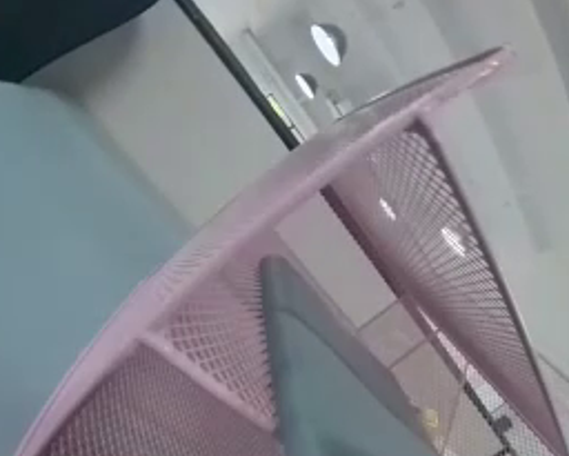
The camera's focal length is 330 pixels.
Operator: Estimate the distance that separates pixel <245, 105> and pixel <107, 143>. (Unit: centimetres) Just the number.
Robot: 24.2
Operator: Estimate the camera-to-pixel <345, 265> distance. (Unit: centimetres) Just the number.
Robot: 69.7
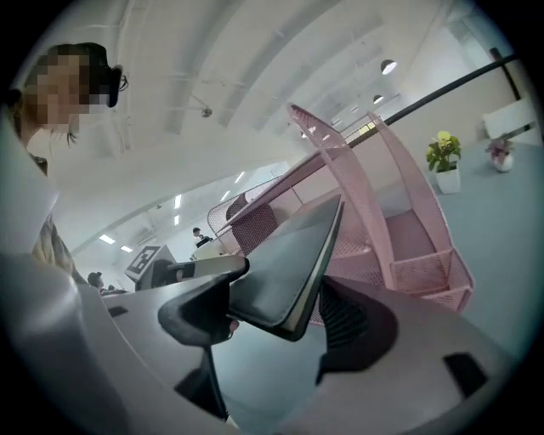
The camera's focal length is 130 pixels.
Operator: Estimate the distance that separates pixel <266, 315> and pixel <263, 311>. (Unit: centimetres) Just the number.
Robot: 0.5
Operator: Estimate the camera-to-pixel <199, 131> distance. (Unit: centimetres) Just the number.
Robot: 263.6
